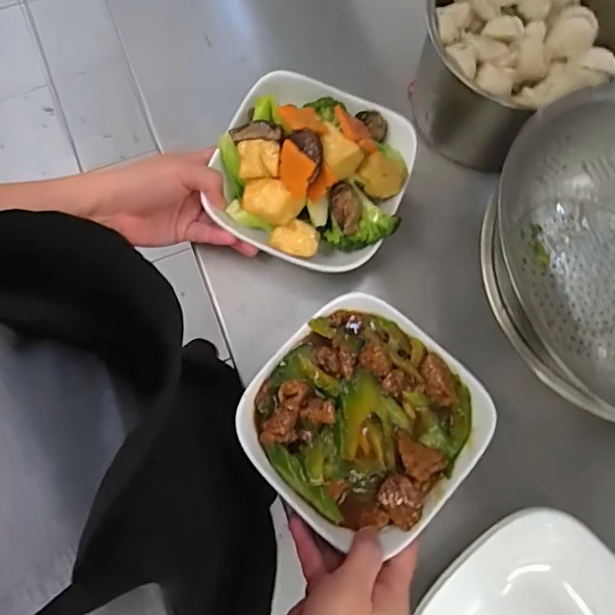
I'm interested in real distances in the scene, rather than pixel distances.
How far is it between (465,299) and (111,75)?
143.6 cm

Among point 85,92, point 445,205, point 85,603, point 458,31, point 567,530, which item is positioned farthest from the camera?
point 85,92

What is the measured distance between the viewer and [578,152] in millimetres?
406

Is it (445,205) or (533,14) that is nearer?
(533,14)

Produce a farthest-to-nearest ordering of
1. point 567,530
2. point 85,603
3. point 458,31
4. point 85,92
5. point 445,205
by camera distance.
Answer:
1. point 85,92
2. point 445,205
3. point 458,31
4. point 567,530
5. point 85,603

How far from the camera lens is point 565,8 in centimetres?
41.5

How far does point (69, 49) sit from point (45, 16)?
10.2 centimetres

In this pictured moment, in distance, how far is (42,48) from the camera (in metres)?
1.51

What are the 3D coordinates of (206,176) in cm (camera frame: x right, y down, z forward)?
(-7.6, -9.8, 40.2)

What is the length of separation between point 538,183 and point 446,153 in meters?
0.10

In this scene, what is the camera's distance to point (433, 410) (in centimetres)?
39.2

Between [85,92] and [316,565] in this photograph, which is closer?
[316,565]

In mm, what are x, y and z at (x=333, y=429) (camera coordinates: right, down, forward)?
(18, 83, 373)

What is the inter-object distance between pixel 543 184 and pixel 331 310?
7.43 inches

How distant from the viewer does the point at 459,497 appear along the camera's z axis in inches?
16.83

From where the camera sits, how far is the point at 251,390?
384 millimetres

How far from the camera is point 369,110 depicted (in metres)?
0.44

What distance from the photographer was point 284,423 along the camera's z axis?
0.37 m

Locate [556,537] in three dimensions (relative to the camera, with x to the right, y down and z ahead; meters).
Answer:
(0.156, 0.143, 0.346)

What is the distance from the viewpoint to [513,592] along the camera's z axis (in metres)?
0.35

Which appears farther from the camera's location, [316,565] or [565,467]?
[565,467]

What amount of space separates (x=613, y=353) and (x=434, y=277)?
17.6 cm

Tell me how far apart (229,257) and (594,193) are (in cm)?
29.7
